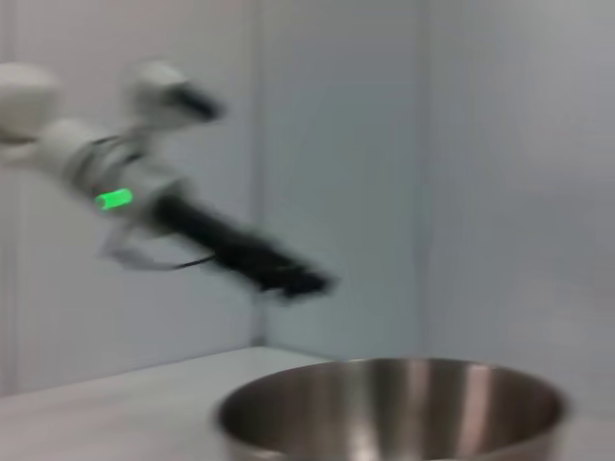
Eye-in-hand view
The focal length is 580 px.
### Determine the distance from the spot at pixel (100, 18) to the spot at pixel (20, 273). Answer in centimetres. Number only.
39

### What's the z-distance of the spot at pixel (350, 119) from the camera? Answer in centimetres. Number only.
83

### I want to know how far the spot at pixel (405, 273) is from the camera. Answer in centimetres. Number only.
76

### Which is the more faraway one, the spot at pixel (77, 244) or the spot at pixel (229, 172)?
spot at pixel (229, 172)

### Checking: how far is the spot at pixel (100, 18) from my camera right now? Answer in centimetres. Number only.
86

### Report the point-to-point distance between the spot at pixel (77, 244) and the spot at pixel (350, 119). Answer in centimetres. Number only.
43

### What distance separates the spot at pixel (20, 273) from the camera? Answer in centimetres. Number only.
80

### Now find how far the spot at pixel (229, 172) is from the spot at pixel (405, 273). Answer in centimetres. Number only.
40

